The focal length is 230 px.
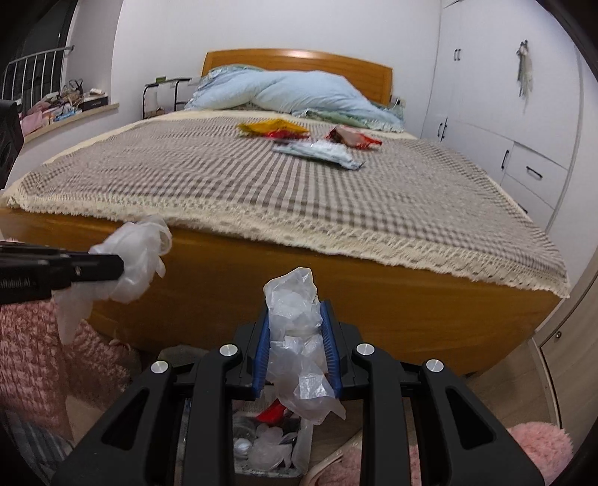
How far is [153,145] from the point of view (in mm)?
419

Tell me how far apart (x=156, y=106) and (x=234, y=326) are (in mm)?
2231

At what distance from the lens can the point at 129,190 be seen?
23.4cm

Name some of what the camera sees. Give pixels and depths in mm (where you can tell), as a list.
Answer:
- red packet (351, 136): 517 mm
- yellow packet (269, 126): 500 mm
- cluttered windowsill (63, 108)
- trash bin (269, 445): 237 mm
- blue quilt (299, 93): 1091 mm
- crumpled clear plastic wrapper (295, 336)

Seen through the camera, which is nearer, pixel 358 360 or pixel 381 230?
pixel 358 360

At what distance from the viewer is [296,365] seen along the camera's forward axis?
8.3 centimetres

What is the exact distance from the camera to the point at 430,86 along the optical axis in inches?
61.22

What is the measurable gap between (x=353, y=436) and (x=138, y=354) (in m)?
0.562

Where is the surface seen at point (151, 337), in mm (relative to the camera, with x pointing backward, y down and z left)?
(-359, 175, 286)

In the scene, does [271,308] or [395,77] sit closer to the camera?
[271,308]

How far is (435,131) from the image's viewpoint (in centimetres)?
160.0

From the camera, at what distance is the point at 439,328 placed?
0.891ft

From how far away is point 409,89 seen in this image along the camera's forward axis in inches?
63.71

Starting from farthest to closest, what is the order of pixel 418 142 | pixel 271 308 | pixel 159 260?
1. pixel 418 142
2. pixel 159 260
3. pixel 271 308

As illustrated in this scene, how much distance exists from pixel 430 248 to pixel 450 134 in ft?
5.959

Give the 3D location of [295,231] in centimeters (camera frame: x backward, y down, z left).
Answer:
(-21.6, -1.5, 0.2)

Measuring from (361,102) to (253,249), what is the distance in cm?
127.1

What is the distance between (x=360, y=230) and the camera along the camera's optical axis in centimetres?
22.3
